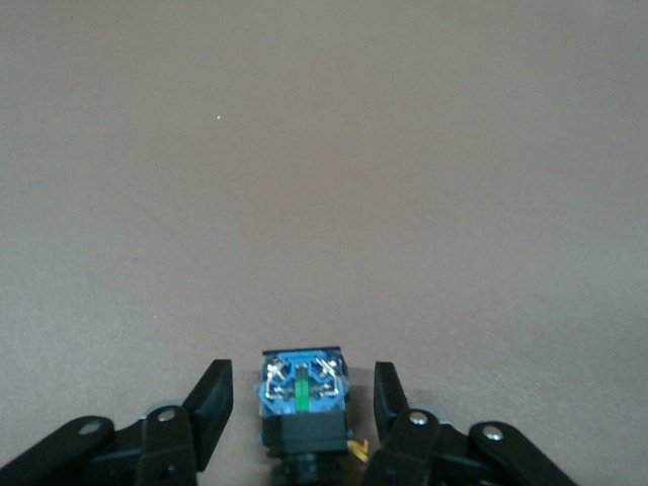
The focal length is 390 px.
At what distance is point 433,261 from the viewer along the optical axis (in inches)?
7.87

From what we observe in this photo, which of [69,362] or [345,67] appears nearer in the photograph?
[69,362]

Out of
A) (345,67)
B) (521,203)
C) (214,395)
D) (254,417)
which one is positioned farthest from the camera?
(345,67)

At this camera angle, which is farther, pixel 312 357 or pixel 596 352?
pixel 596 352

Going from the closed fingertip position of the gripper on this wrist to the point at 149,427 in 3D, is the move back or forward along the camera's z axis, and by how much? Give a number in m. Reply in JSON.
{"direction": "back", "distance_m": 0.056}

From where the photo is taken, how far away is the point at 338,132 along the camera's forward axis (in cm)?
24.6

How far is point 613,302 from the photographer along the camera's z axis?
0.184 metres

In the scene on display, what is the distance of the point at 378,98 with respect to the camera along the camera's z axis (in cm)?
25.8

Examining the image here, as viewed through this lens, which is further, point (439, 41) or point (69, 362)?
point (439, 41)

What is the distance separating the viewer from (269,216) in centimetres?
22.0

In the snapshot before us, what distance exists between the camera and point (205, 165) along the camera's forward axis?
0.240 metres

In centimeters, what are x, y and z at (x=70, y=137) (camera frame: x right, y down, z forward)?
(-17.1, -7.3, 25.9)

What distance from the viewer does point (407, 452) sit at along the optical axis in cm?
9.4

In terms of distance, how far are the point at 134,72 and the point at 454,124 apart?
0.231 metres

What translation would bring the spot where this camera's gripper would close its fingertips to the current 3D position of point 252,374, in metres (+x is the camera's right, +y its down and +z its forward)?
(-0.024, -0.004, 0.015)

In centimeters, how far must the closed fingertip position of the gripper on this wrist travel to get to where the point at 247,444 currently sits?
3.2

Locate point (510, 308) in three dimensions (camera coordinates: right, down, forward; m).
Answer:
(0.087, 0.029, 0.186)

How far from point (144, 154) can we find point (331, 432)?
20.3 centimetres

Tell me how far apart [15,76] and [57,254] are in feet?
0.571

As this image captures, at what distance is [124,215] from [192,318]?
81 mm

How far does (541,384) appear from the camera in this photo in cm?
16.9

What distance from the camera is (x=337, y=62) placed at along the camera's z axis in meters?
0.277

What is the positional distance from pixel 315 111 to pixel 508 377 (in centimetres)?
19.0

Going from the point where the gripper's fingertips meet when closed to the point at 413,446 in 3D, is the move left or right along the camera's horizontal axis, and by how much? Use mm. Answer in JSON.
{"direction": "right", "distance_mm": 32}

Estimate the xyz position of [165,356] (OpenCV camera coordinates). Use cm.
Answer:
(-7.7, 5.2, 18.6)

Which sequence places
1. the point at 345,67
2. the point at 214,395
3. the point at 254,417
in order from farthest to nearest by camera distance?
1. the point at 345,67
2. the point at 254,417
3. the point at 214,395

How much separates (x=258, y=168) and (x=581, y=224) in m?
0.181
